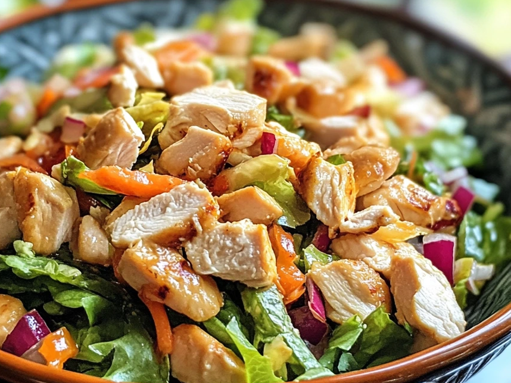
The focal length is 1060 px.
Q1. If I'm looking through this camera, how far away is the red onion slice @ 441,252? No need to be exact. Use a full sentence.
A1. The distance between the camera and the red onion slice @ 441,252 comes out to 41 centimetres.

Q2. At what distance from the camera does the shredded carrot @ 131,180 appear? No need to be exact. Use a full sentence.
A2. The shredded carrot @ 131,180 appears at a camera distance of 39 centimetres.

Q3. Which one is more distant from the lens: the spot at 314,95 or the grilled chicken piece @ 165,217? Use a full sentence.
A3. From the camera's viewpoint, the farther of the spot at 314,95 and the grilled chicken piece @ 165,217 is the spot at 314,95.

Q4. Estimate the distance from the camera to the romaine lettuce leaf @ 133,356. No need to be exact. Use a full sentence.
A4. Seen from the camera, the romaine lettuce leaf @ 133,356 lies at a depth of 37 centimetres.

